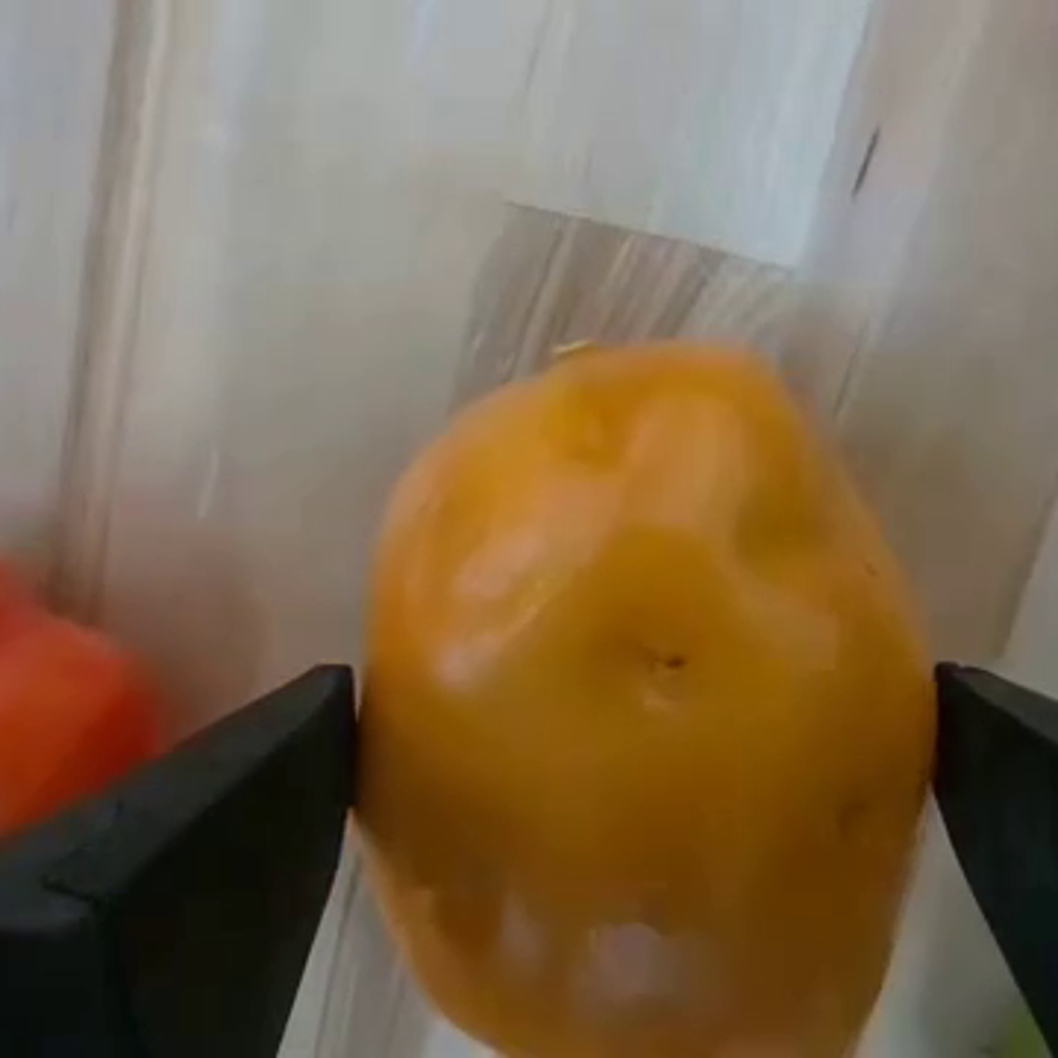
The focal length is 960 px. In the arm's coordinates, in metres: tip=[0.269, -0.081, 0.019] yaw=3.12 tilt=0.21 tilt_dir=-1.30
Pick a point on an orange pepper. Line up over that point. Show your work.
Orange pepper: pixel (639, 706)
Going straight down, the gripper lands at: (646, 703)
Gap right in the image ~ -0.001 m
Gap up in the image ~ 0.006 m
Image right, in the arm's axes = (cos(yaw), sin(yaw)) = (cos(3.12), sin(3.12)) = (-1.000, 0.022)
Image up, in the arm's axes = (-sin(yaw), cos(yaw)) = (-0.022, -1.000)
Move = gap right * image right + gap up * image up = -0.001 * (-1.000, 0.022) + 0.006 * (-0.022, -1.000) = (0.001, -0.006) m
Target = tip + move = (0.269, -0.081) + (0.001, -0.006) = (0.270, -0.087) m
Length of the move = sqrt(0.001**2 + (-0.006)**2) = 0.006 m
Already lined up (within 0.02 m)? 0.006 < 0.02, so yes
